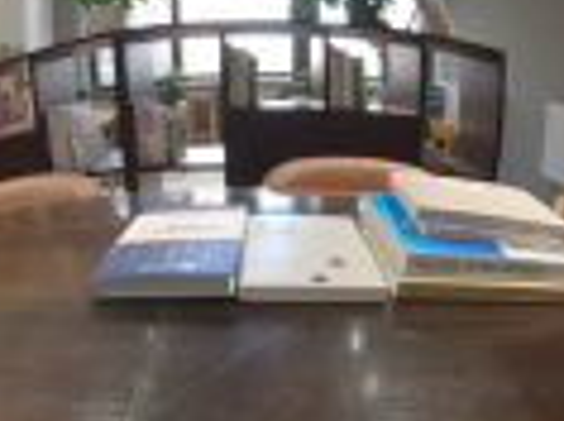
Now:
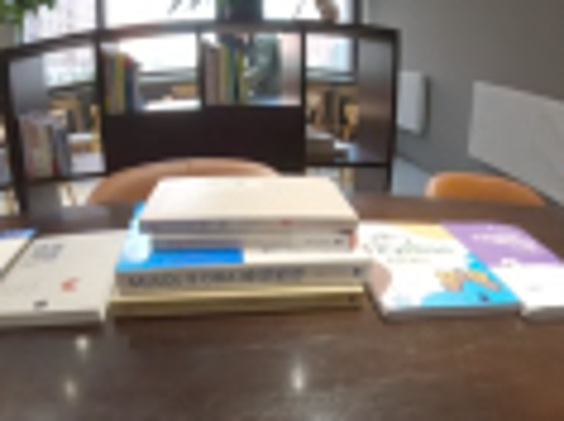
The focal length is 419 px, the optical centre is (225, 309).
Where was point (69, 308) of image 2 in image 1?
[353, 284]
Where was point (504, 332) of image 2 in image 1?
out of view
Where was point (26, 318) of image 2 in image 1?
[303, 292]
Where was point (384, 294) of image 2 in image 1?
out of view
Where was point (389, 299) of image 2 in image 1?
out of view
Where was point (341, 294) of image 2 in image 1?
out of view
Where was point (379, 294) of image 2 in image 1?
out of view
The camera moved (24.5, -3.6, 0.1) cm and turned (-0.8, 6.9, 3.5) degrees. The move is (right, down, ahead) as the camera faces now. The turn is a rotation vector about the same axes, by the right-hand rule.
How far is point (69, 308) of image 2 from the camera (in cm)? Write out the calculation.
Match in image 1: (353, 284)
Lens distortion: too large to triangulate
Depth ≈ 42.3 cm
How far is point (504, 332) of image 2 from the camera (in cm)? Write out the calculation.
Match in image 1: out of view, so can't triangulate
Depth ≈ 38.8 cm
